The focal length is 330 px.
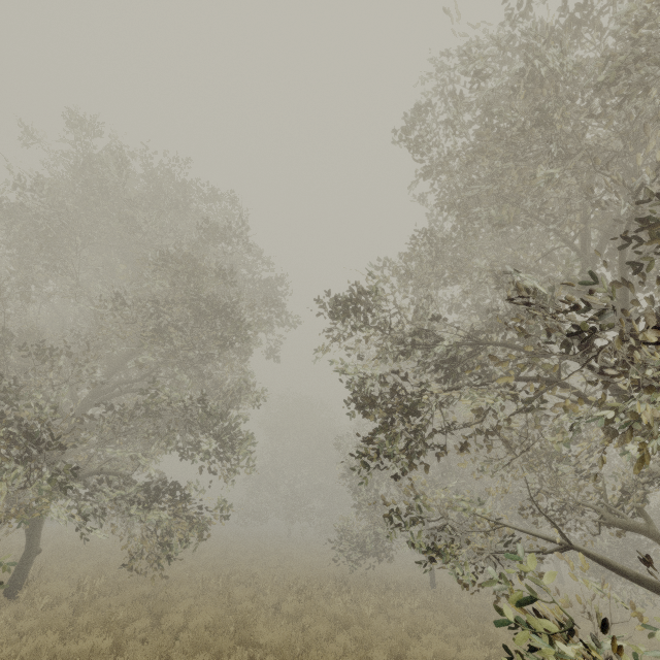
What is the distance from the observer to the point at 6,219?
1170 centimetres

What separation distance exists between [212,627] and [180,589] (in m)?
4.02

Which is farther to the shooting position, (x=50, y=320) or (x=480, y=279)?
(x=50, y=320)

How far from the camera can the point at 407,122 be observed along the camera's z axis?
23.2 ft

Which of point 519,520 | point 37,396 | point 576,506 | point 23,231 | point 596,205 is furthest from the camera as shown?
point 519,520

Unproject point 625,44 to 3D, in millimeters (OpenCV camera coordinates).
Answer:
(5106, -4928, 5703)

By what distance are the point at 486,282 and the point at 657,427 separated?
475 cm

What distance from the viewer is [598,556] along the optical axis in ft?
15.1

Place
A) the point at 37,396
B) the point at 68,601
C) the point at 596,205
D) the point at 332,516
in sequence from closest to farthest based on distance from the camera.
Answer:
the point at 596,205, the point at 37,396, the point at 68,601, the point at 332,516

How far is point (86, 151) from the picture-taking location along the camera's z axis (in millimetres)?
12500

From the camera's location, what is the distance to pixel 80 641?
6.23 m

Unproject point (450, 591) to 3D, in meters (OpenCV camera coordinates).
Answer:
(5.67, 12.33, 15.57)

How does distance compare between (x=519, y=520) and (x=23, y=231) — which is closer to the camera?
(x=23, y=231)

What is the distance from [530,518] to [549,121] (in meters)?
19.3

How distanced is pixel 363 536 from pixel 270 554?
8.92 meters

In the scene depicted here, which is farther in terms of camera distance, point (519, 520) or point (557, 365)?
point (519, 520)

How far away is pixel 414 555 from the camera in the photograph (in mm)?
32625

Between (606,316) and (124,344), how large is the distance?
16.1 meters

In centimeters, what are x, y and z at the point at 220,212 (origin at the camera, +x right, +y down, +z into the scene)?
(-508, -542, 1527)

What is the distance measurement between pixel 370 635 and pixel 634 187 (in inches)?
441

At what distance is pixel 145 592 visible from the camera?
1101cm

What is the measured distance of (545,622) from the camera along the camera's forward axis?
2.33 meters

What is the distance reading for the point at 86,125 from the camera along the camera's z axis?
10.8m
